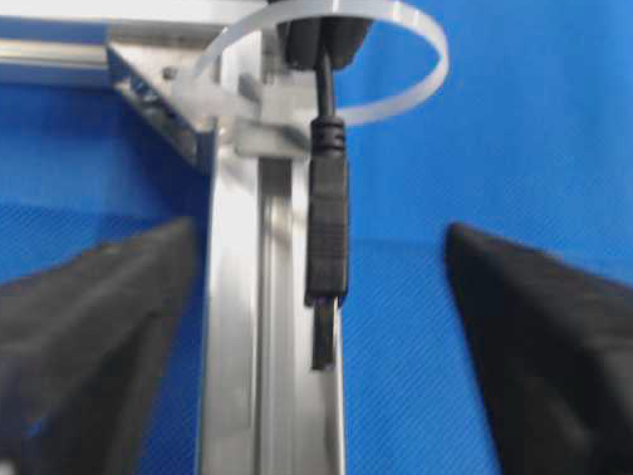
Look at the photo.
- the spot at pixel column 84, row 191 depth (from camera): 210 mm.
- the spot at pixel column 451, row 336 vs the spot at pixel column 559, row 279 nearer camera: The spot at pixel column 559, row 279.
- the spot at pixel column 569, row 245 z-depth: 223 mm.
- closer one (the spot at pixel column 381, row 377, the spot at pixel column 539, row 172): The spot at pixel column 381, row 377.
